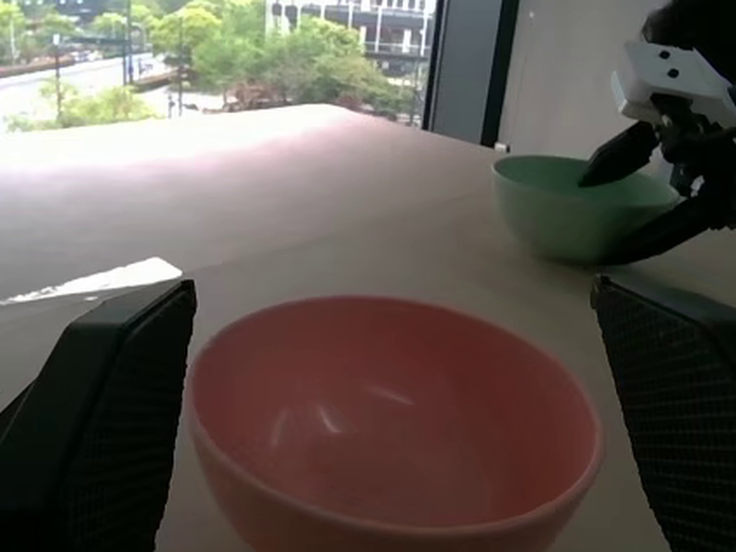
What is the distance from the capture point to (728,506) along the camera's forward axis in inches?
2.89

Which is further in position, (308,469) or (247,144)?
(247,144)

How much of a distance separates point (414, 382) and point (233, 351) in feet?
0.255

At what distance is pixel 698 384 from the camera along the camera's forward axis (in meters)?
0.079

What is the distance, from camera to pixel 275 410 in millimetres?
276

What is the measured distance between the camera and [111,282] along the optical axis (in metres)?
0.395

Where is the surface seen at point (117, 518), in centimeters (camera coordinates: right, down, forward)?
(-2.5, 2.5, 7.1)

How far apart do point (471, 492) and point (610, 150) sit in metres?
0.308

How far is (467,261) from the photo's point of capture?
47.1 cm

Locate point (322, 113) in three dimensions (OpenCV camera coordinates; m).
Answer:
(-0.058, -0.212, 0.892)

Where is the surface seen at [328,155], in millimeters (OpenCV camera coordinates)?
(-39, -125, 708)

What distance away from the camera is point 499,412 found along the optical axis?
0.270 meters

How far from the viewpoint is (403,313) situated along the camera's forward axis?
0.295 metres

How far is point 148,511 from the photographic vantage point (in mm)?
82

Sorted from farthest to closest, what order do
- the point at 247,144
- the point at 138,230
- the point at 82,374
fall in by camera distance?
1. the point at 247,144
2. the point at 138,230
3. the point at 82,374

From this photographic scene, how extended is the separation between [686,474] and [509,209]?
419mm

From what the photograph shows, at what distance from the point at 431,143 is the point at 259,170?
0.244 meters

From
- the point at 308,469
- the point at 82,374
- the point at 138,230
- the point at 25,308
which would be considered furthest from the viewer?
the point at 138,230

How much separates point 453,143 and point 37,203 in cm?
47.1

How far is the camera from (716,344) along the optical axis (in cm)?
7.6

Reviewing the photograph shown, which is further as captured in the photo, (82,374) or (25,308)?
(25,308)

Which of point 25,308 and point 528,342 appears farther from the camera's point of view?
point 25,308

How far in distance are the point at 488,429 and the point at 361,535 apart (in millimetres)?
111
